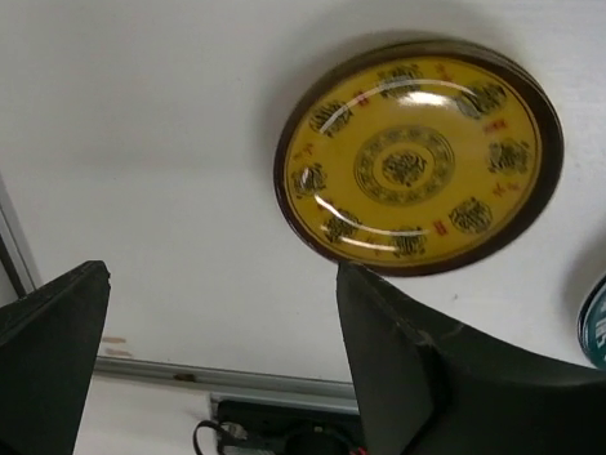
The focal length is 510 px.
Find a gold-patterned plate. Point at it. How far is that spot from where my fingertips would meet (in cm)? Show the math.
Where the fingertips would meet: at (218, 271), depth ≈ 14.9 cm
Gold-patterned plate: at (419, 157), depth ≈ 28.3 cm
Ahead = object depth - fingertip depth = 28.3 - 14.9 = 13.4 cm
Right of the fingertips ≈ 10.8 cm
Down from the fingertips ≈ -4.9 cm
Distance = √(ahead² + right² + down²) = √(13.4² + 10.8² + (-4.9)²) = 17.9 cm
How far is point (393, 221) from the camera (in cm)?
31.1
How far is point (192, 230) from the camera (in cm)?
36.4
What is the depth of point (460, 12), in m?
0.248
